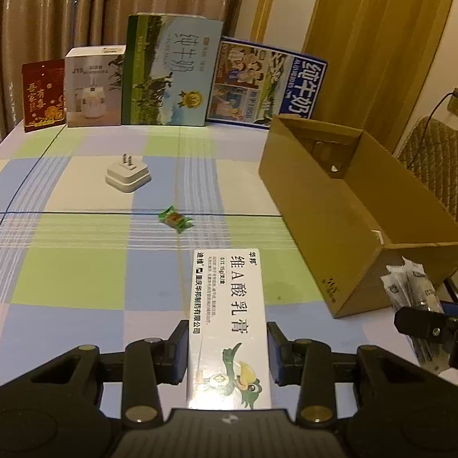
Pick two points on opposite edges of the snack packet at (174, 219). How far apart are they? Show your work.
Physical size: about 4.3 cm
Opposite edges: (163, 211), (187, 228)
Size in the image = sqrt((187 - 163)^2 + (228 - 211)^2) = 29 px
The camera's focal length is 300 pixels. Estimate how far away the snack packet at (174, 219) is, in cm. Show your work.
Depth = focal length * physical size / size in the image = 300 * 4.3 / 29 = 44.5 cm
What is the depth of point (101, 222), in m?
0.408
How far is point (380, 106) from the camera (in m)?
0.839
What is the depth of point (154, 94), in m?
0.591
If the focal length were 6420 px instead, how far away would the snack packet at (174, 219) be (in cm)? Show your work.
Depth = focal length * physical size / size in the image = 6420 * 4.3 / 29 = 951.9 cm
